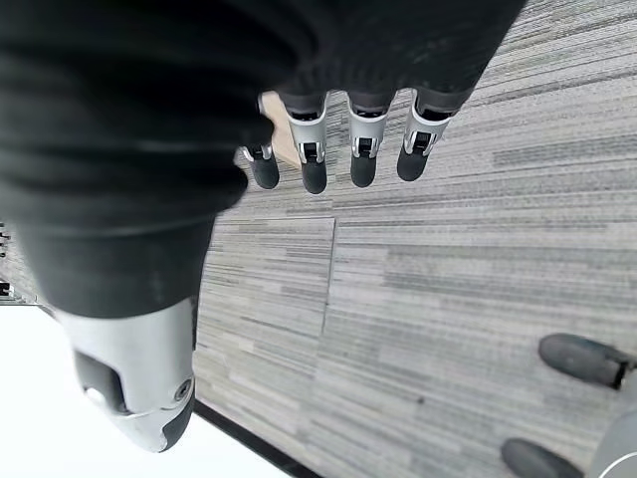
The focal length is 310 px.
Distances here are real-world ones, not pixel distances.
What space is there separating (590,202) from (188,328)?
2.056 feet

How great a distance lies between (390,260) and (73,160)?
0.682 metres

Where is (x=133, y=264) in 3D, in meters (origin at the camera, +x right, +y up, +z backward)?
(-0.034, -0.002, -0.063)

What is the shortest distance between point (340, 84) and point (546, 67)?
66.1 cm

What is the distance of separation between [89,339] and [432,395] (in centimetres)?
66.3

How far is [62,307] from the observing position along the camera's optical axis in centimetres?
6.9

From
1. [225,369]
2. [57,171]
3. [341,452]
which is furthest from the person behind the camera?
[225,369]

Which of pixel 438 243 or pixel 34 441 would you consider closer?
pixel 438 243

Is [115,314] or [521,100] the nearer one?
[115,314]

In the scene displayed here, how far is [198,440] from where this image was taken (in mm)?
860

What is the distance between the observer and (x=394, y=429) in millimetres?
647

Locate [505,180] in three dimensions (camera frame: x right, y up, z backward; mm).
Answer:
(359, 131, -562)

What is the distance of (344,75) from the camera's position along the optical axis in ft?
0.276

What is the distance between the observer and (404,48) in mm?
74

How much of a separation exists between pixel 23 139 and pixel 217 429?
3.426ft

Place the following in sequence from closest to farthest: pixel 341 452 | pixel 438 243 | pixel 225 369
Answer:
pixel 438 243 → pixel 341 452 → pixel 225 369

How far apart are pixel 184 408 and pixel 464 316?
1.903ft

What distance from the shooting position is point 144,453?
769 millimetres

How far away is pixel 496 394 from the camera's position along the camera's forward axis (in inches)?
21.43

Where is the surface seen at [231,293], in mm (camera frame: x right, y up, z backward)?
(-243, -132, -1056)

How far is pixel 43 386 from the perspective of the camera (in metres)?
1.041

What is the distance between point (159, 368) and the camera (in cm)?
9.3

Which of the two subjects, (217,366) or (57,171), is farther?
(217,366)
